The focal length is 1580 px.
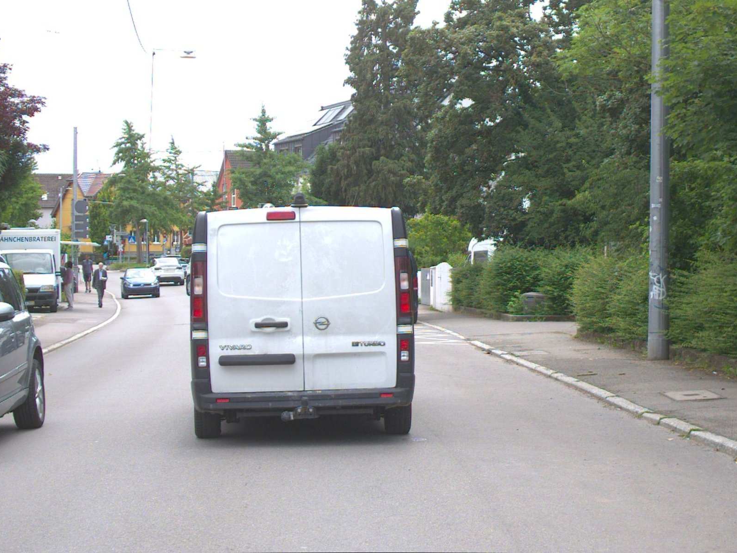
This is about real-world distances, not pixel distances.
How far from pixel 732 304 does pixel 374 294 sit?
932 cm

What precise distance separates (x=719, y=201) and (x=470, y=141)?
67.3 feet

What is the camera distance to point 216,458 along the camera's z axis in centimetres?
1198

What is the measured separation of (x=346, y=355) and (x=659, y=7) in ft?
58.2

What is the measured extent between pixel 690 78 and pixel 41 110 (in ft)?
52.6

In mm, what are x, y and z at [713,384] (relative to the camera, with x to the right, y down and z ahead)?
(4175, 1301, 19142)

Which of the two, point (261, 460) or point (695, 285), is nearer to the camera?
point (261, 460)

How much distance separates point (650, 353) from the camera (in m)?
25.6

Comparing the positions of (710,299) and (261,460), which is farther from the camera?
(710,299)

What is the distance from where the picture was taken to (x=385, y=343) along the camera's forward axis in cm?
1238

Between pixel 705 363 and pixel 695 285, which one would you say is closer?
pixel 705 363

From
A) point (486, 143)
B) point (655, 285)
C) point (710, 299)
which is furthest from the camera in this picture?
point (486, 143)

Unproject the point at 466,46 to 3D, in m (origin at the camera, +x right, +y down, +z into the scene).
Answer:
(2.66, -6.18, 42.76)

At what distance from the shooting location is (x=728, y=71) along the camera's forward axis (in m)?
20.7

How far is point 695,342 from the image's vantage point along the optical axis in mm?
23693

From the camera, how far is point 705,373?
20833mm

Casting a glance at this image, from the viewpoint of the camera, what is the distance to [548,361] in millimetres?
24516

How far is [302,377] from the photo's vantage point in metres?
12.2

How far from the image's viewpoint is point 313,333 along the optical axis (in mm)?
12356

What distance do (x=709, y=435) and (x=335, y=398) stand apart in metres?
3.52

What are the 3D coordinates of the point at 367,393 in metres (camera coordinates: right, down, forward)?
(-0.01, 0.91, 12.38)

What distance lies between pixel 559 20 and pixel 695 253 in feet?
60.9

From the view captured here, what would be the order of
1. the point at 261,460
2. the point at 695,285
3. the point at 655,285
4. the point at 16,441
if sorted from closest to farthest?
the point at 261,460 → the point at 16,441 → the point at 695,285 → the point at 655,285
